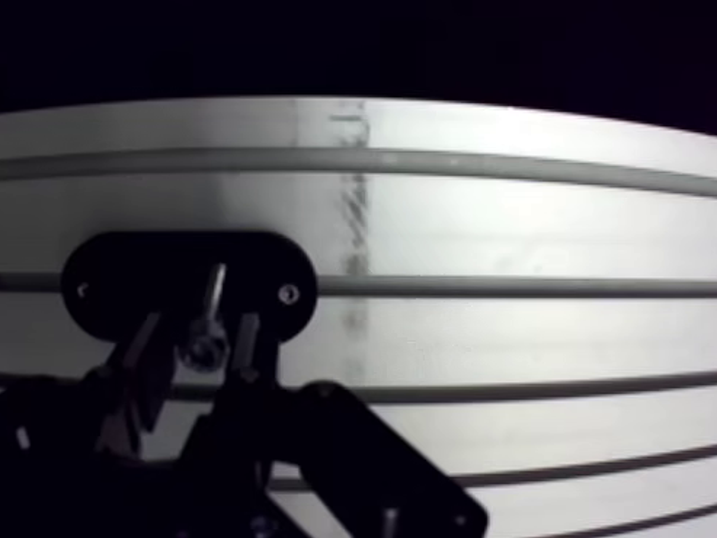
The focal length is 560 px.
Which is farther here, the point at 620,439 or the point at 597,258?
the point at 620,439

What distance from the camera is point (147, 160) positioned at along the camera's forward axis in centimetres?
20.6

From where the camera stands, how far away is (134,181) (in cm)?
20.4

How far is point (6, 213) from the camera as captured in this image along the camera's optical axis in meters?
0.20

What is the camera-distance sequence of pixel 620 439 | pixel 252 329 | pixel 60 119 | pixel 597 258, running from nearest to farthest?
1. pixel 252 329
2. pixel 60 119
3. pixel 597 258
4. pixel 620 439

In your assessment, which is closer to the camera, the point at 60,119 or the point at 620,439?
the point at 60,119

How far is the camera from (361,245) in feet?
0.72

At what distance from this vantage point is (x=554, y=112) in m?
0.21

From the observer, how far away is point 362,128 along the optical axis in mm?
206

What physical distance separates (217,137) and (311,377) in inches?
4.17

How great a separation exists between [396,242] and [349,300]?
3.0 cm

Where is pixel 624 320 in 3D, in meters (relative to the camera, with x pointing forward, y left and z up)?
(0.239, -0.125, -0.023)

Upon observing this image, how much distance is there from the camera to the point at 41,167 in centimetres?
20.2

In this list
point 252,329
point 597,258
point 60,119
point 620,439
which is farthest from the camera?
point 620,439

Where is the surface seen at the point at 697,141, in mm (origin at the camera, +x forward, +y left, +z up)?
(218, -158, 59)

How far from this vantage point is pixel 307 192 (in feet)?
0.69

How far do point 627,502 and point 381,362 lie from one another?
0.587 feet

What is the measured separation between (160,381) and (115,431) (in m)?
0.04

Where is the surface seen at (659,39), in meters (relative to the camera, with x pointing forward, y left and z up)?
(0.206, -0.135, 0.101)

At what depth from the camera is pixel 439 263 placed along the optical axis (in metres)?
0.22

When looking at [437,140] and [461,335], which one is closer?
[437,140]

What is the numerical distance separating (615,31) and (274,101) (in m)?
0.15

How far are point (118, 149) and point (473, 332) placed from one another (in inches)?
6.43
